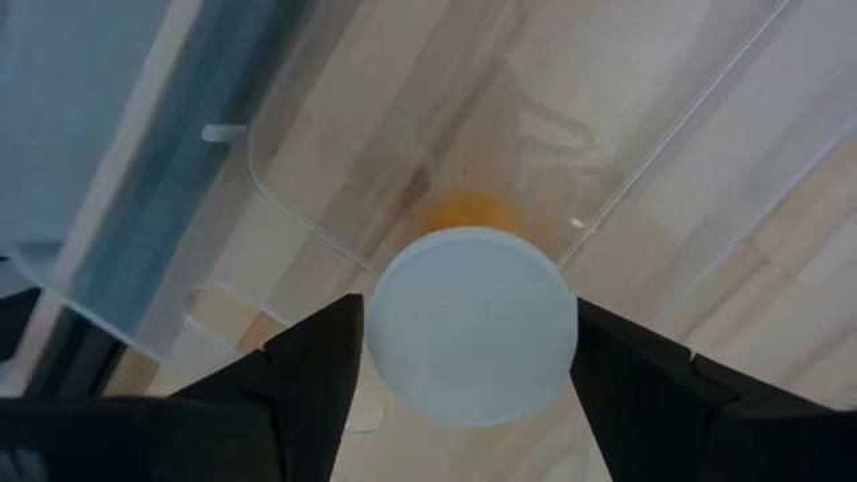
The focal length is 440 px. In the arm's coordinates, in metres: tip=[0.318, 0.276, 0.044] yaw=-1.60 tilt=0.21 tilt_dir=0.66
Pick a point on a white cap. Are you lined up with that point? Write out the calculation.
White cap: pixel (472, 326)
Going straight down, the gripper lands at: (471, 320)
Error right in the image ≈ 0.001 m
Error up in the image ≈ 0.009 m
Image right, in the arm's axes = (cos(yaw), sin(yaw)) = (cos(-1.60), sin(-1.60)) = (-0.029, -1.000)
Image up, in the arm's axes = (-sin(yaw), cos(yaw)) = (1.000, -0.029)
Move = error right × image right + error up × image up = 0.001 × (-0.029, -1.000) + 0.009 × (1.000, -0.029) = (0.009, -0.001) m
Goal = tip + move = (0.318, 0.276) + (0.009, -0.001) = (0.327, 0.275) m
Length of the move = √(0.009² + (-0.001)²) = 0.009 m
Lined up (within 0.02 m)? 0.009 < 0.02, so yes
